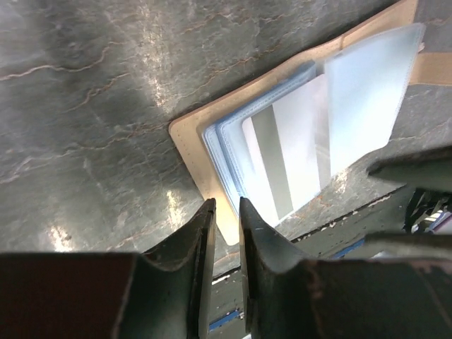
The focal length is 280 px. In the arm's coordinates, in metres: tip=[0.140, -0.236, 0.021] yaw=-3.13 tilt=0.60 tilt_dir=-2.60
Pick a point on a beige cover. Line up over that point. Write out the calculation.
Beige cover: at (187, 128)
Going straight down, the gripper lands at: (214, 193)
Gap right in the picture ≈ -0.012 m
Gap up in the picture ≈ 0.044 m
Picture right, in the arm's axes = (cos(yaw), sin(yaw)) = (cos(-3.13), sin(-3.13)) = (-1.000, -0.012)
Picture up, in the arm's axes = (-sin(yaw), cos(yaw)) = (0.012, -1.000)
Move = gap right × picture right + gap up × picture up = -0.012 × (-1.000, -0.012) + 0.044 × (0.012, -1.000) = (0.013, -0.044) m
Goal = tip + move = (0.140, -0.236) + (0.013, -0.044) = (0.153, -0.280) m
Length of the move = √(0.013² + (-0.044)²) = 0.046 m
Lined up to begin with (within 0.02 m)? 0.046 ≥ 0.02, so no
